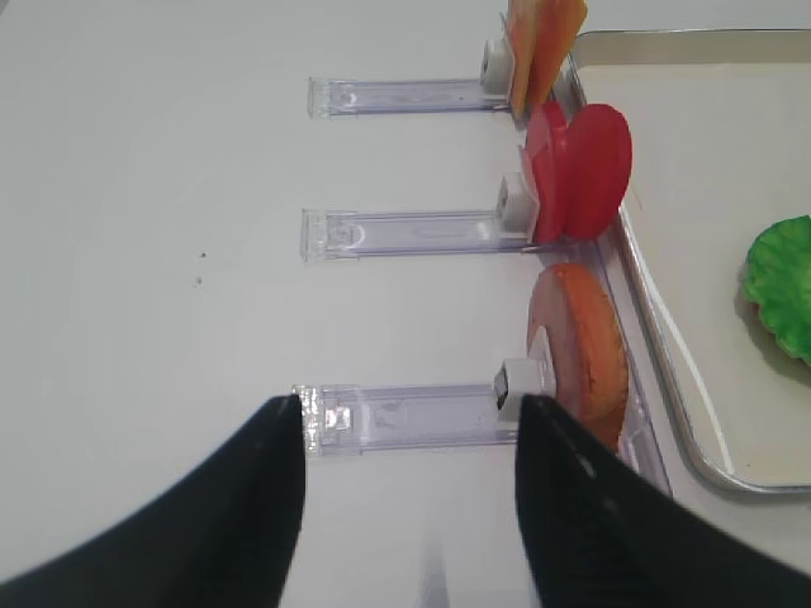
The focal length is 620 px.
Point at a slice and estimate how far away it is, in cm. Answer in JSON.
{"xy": [570, 303], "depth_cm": 25.8}
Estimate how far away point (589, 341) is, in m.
0.246
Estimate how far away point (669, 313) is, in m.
0.368
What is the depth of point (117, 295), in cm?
37.3
